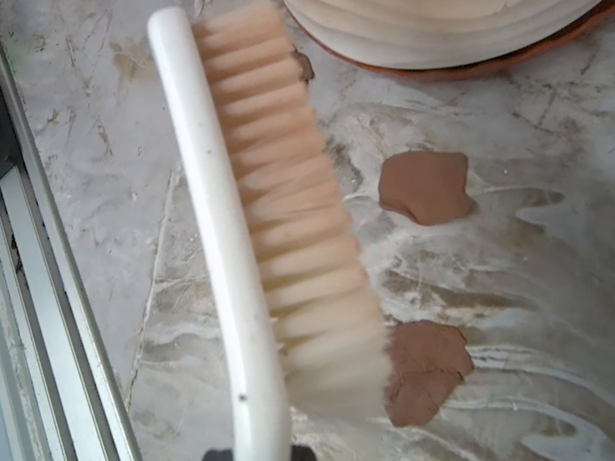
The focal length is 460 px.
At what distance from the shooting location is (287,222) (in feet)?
0.306

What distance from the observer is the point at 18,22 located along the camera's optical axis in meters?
0.386

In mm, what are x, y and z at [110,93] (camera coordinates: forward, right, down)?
(331, -152, -98)

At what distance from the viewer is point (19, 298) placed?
1.049 feet

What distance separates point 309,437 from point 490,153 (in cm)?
16.1

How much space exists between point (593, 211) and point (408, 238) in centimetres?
8.0

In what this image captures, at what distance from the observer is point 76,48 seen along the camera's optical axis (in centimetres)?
35.4

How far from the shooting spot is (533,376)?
21.3cm

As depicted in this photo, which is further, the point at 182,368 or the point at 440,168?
the point at 182,368

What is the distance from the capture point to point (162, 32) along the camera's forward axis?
96mm

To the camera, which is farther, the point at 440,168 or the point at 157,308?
the point at 157,308

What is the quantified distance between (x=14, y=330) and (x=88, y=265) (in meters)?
0.075

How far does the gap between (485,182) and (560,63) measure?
6.6 centimetres

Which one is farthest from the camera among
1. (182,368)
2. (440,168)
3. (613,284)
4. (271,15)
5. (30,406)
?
(30,406)

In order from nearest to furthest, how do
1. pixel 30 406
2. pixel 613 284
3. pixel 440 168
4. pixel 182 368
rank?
pixel 613 284 → pixel 440 168 → pixel 182 368 → pixel 30 406

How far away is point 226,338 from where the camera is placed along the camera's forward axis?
3.24 inches

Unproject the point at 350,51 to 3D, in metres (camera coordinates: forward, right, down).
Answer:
(0.230, 0.020, -0.085)

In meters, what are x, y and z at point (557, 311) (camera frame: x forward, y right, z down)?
(0.216, 0.109, 0.033)

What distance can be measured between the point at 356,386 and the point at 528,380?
0.509 feet

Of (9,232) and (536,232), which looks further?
(9,232)

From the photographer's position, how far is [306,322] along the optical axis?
0.294 feet

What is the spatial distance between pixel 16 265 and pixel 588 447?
37.0 cm

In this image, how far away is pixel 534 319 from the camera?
21.7cm
